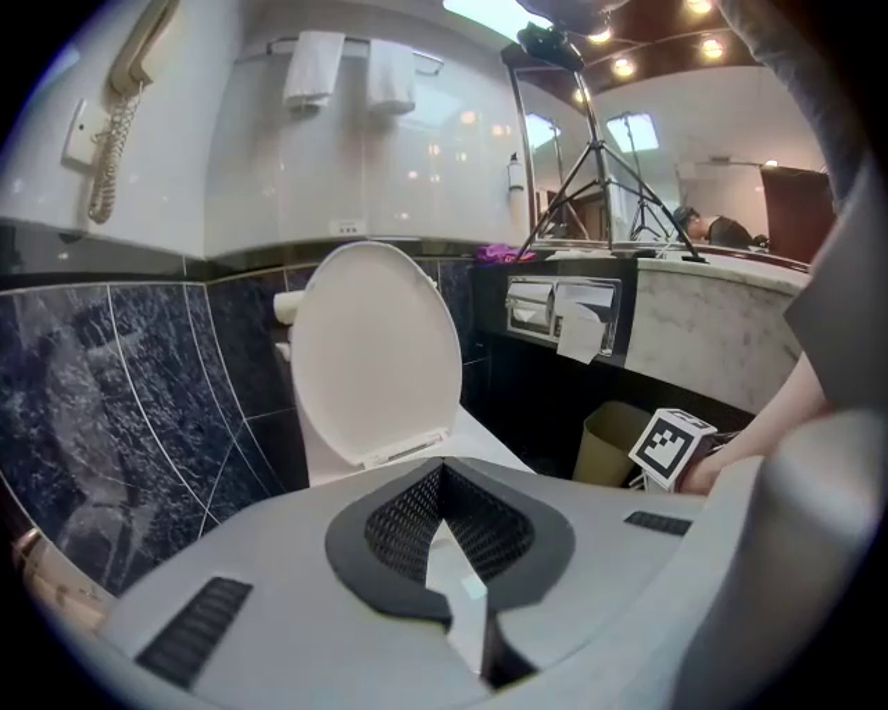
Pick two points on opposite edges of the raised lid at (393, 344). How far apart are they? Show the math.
Real size ≈ 34.9 cm
Edge pixels: (293, 374), (455, 327)
Size in pixels = √((455 − 293)² + (374 − 327)²) = 169 px
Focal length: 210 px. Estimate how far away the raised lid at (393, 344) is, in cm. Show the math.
Depth = focal length × real size / size in pixels = 210 × 34.9 / 169 = 43.4 cm
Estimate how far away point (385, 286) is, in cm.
42.2
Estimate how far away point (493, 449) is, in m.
0.431
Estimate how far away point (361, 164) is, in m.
0.466
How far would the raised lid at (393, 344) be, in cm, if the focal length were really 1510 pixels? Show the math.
Depth = focal length × real size / size in pixels = 1510 × 34.9 / 169 = 311.8 cm
